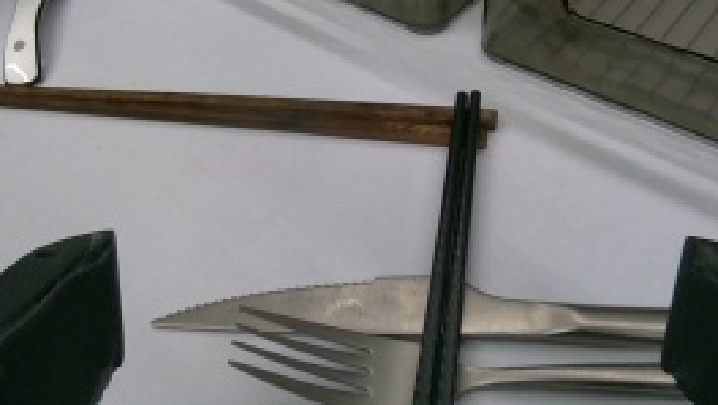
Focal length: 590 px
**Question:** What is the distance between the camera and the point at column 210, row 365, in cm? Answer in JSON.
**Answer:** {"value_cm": 17.3}

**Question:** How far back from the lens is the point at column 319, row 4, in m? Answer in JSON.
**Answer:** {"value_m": 0.285}

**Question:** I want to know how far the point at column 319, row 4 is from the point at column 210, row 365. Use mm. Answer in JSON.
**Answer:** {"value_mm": 184}

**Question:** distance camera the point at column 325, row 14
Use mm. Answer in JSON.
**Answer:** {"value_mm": 279}

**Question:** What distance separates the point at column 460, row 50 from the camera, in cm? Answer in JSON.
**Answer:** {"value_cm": 25.2}

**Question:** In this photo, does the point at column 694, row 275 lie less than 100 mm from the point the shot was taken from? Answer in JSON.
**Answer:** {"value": true}

